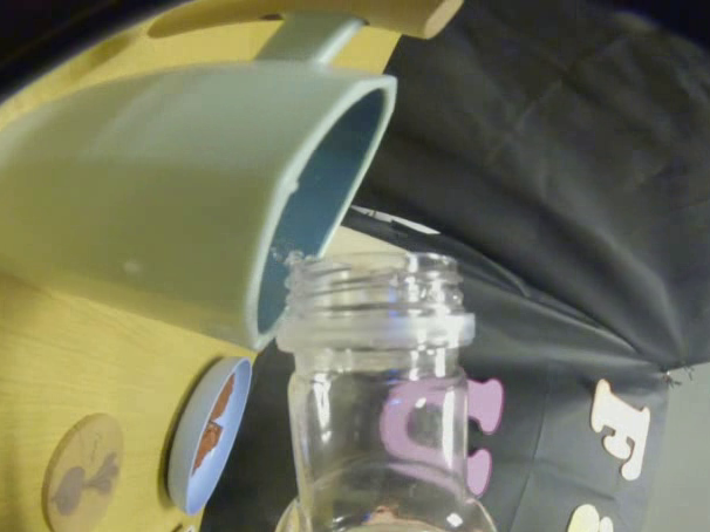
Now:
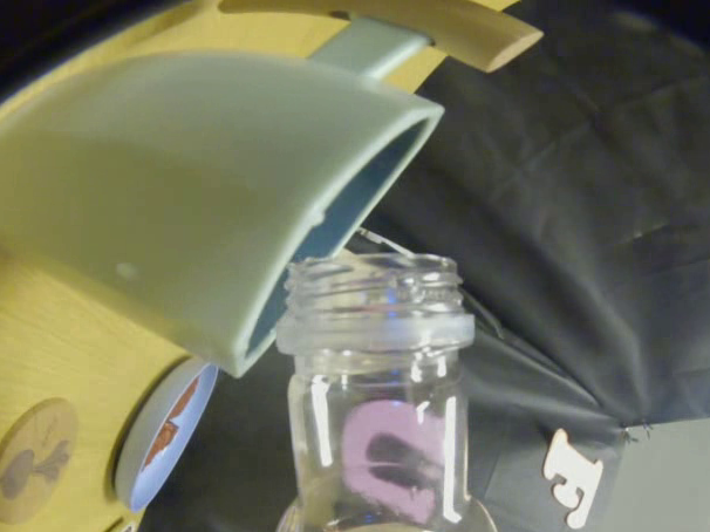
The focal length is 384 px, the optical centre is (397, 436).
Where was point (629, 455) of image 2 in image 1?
[674, 399]
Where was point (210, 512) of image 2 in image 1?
[267, 509]
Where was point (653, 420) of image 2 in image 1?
[692, 361]
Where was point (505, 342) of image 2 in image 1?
[531, 299]
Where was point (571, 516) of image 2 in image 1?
[624, 467]
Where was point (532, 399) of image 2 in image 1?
[569, 352]
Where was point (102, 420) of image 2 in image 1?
[146, 429]
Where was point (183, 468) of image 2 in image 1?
[234, 467]
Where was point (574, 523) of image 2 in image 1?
[629, 474]
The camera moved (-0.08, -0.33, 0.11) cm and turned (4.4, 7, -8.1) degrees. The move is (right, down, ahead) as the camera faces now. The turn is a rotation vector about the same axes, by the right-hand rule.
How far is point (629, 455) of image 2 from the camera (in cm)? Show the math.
Same point in image 1: (674, 399)
Lens distortion: too large to triangulate
Depth ≈ 138.1 cm
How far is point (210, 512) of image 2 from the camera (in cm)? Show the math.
Same point in image 1: (267, 509)
Lens distortion: too large to triangulate
Depth ≈ 69.9 cm
